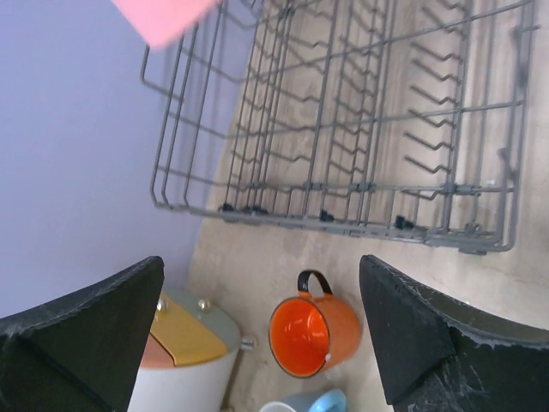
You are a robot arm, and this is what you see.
**Question:** Checking: how far is the point at (x=101, y=307) from my camera right now? Round it.
**Answer:** 10 cm.

**Question:** Checking: how far is the point at (x=265, y=296) from my camera right now? Round it.
**Answer:** 54 cm.

**Question:** Checking: how far is the point at (x=352, y=359) from my camera right now? Round it.
**Answer:** 43 cm.

**Question:** Checking: how far is the point at (x=306, y=130) from my camera right now? Round it.
**Answer:** 54 cm.

**Question:** Checking: how far is the point at (x=368, y=27) from my camera right now? Round it.
**Answer:** 50 cm.

